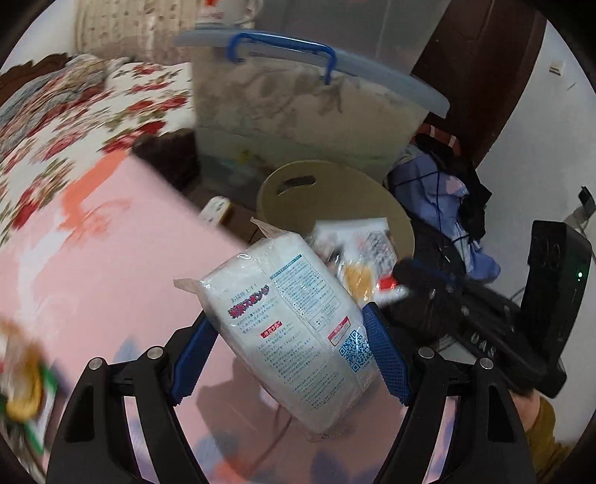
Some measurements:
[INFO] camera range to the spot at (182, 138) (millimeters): 436
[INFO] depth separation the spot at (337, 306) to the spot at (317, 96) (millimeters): 163
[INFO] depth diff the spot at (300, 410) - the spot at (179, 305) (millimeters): -83
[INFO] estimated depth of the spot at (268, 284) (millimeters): 99
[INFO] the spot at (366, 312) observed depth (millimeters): 107
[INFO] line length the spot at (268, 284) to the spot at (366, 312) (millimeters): 51
